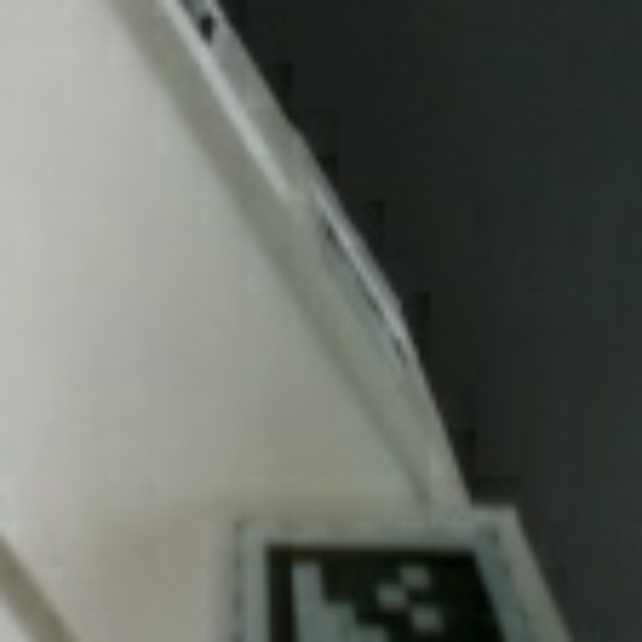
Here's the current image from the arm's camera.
Q1. Depth estimate for pixel 524,25, please. Roughly is fine.
A1. 187 mm

Q2. Pixel 616,472 vs pixel 232,593, which is nearer the lens?
A2. pixel 232,593

Q3. Pixel 593,111 or pixel 83,627: which one is nearer the camera?
A3. pixel 83,627

Q4. Measure pixel 524,25 to pixel 232,593, straight line. Roughly is fine.
A4. 127 mm

Q5. How far do you reckon pixel 593,111 is from pixel 83,627? Roughly is fine.
A5. 134 mm

